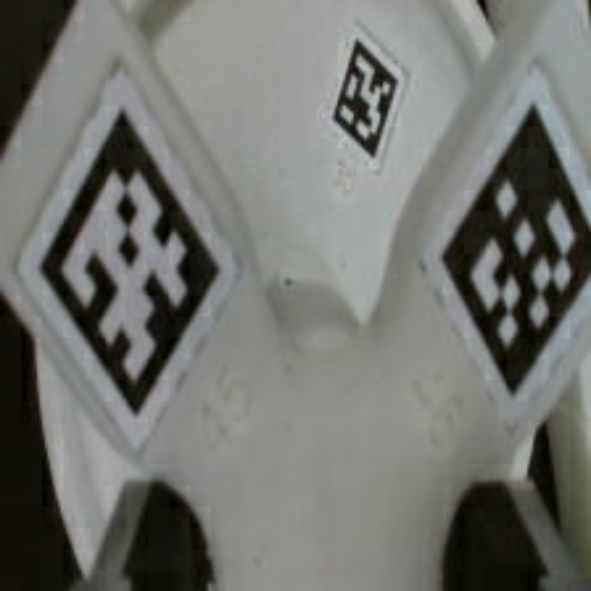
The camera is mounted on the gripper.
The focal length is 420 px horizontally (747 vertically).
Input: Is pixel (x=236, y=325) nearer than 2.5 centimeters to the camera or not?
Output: No.
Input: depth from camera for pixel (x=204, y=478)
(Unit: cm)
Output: 6.1 centimeters.
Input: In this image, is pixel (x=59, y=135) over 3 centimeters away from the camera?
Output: Yes.
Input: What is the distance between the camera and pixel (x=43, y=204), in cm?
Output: 5.4 centimeters.
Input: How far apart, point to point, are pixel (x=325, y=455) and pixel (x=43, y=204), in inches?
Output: 1.7 inches.
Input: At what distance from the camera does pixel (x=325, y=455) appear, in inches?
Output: 2.4 inches.
